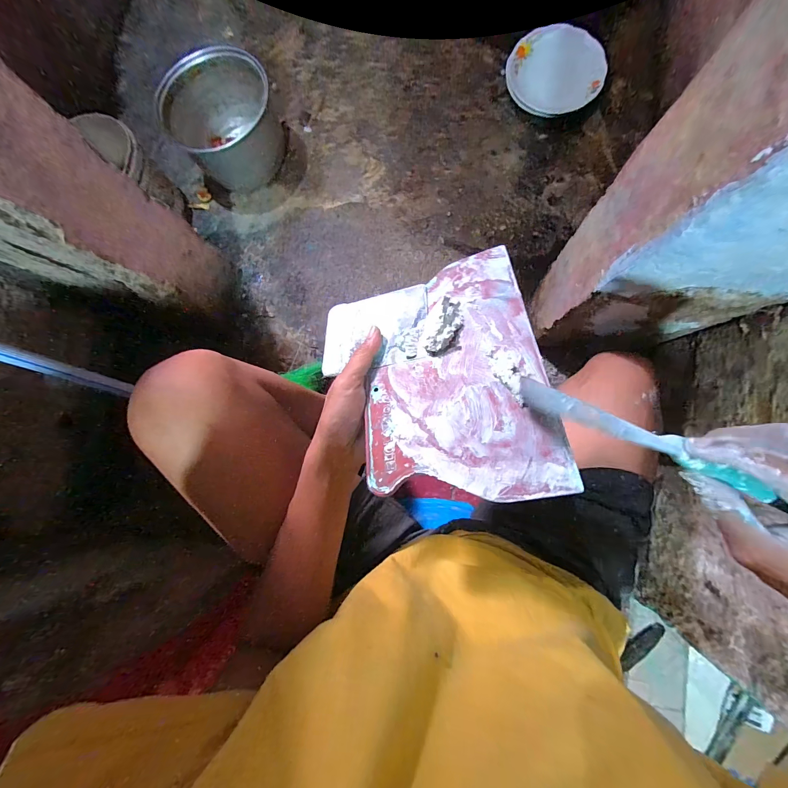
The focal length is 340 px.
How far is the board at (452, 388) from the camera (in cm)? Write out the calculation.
Edge pixels: (455, 261), (532, 500)
Real size across the view ≈ 20.2 cm
Size in pixels = sqrt((532 - 455)^2 + (500 - 261)^2) = 251 px
Distance = focal length * real size / size in pixels = 340 * 20.2 / 251 = 27.4 cm
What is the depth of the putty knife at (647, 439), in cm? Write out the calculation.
Edge pixels: (518, 389), (781, 496)
Real size across the view ≈ 18.0 cm
Size in pixels = sqrt((781 - 518)^2 + (496 - 389)^2) = 284 px
Distance = focal length * real size / size in pixels = 340 * 18.0 / 284 = 21.5 cm
